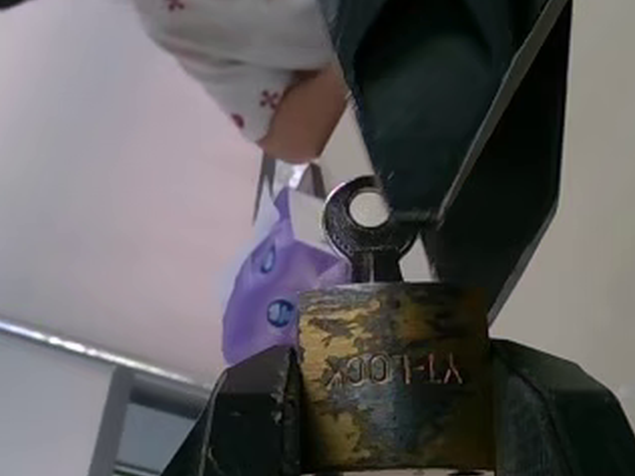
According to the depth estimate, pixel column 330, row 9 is nine centimetres from the camera.
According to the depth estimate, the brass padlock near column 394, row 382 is nine centimetres from the camera.
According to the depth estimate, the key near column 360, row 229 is ten centimetres from the camera.
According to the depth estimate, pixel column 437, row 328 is nine centimetres from the camera.
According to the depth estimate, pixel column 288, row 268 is fifty-five centimetres from the camera.
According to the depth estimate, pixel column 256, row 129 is ninety-six centimetres from the camera.
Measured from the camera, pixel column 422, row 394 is nine centimetres away.
